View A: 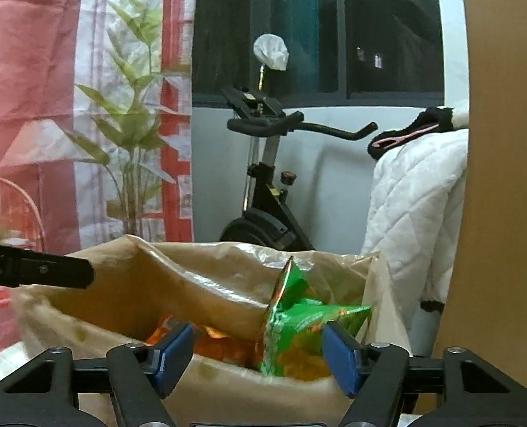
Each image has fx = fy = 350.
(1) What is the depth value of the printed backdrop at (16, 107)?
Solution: Relative to the camera, the printed backdrop at (16, 107) sits at a depth of 0.75 m.
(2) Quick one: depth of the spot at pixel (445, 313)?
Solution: The spot at pixel (445, 313) has a depth from the camera of 0.50 m.
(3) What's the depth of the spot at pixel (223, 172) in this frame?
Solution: From the viewpoint of this photo, the spot at pixel (223, 172) is 1.67 m away.
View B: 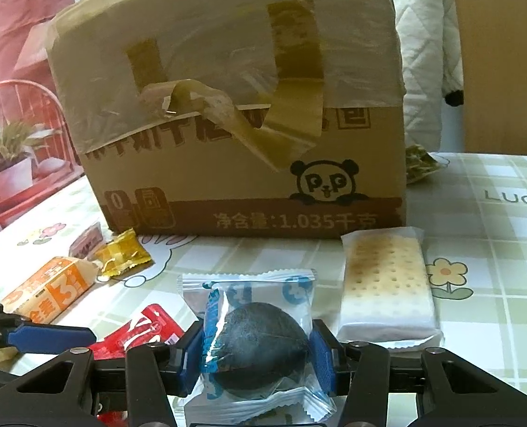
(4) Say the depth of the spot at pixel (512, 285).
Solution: Looking through the camera, the spot at pixel (512, 285) is about 0.17 m away.
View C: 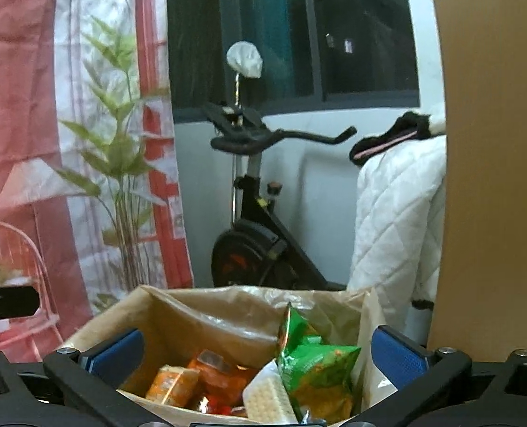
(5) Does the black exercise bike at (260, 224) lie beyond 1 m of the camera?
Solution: yes
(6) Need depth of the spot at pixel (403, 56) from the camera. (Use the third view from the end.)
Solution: The photo places the spot at pixel (403, 56) at a depth of 1.24 m.
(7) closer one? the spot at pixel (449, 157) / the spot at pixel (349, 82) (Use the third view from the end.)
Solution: Of the spot at pixel (449, 157) and the spot at pixel (349, 82), the shallower in depth is the spot at pixel (449, 157).
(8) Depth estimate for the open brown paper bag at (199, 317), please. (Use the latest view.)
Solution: The open brown paper bag at (199, 317) is at a depth of 0.42 m.
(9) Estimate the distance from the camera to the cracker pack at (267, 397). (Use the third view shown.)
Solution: The cracker pack at (267, 397) appears at a camera distance of 0.31 m.
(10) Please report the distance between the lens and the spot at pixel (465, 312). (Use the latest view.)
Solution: The distance from the camera to the spot at pixel (465, 312) comes out to 0.51 m.
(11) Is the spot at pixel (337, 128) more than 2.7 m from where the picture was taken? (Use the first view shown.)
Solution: no
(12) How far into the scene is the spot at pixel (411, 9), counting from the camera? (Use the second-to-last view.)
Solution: The spot at pixel (411, 9) lies at roughly 0.59 m from the camera.
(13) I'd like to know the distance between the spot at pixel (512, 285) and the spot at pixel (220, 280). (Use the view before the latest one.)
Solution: The direct distance between the spot at pixel (512, 285) and the spot at pixel (220, 280) works out to 0.18 m.
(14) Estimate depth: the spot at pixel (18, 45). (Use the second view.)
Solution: The camera sees the spot at pixel (18, 45) at a depth of 0.73 m.
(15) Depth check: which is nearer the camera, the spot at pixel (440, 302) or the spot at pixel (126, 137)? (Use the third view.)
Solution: Comparing the spot at pixel (440, 302) and the spot at pixel (126, 137), the smaller distance from the camera belongs to the spot at pixel (440, 302).
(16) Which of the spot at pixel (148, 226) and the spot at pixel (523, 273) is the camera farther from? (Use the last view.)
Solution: From the camera's viewpoint, the farther of the spot at pixel (148, 226) and the spot at pixel (523, 273) is the spot at pixel (148, 226).
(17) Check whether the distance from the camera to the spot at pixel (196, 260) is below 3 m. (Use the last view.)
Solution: yes
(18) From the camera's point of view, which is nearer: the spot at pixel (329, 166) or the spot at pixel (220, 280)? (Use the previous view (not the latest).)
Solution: Checking the spot at pixel (329, 166) against the spot at pixel (220, 280), the one with less depth is the spot at pixel (220, 280).
